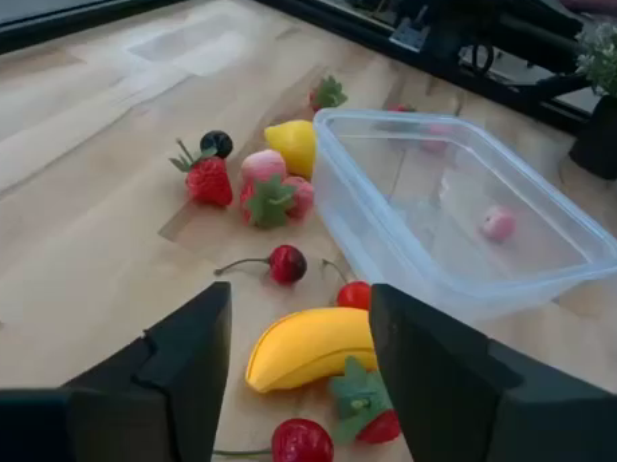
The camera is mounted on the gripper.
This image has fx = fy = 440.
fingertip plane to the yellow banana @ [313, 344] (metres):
0.074
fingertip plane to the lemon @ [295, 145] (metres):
0.239
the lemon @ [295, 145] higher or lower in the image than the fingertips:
higher
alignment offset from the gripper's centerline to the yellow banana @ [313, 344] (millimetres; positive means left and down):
-13, 66
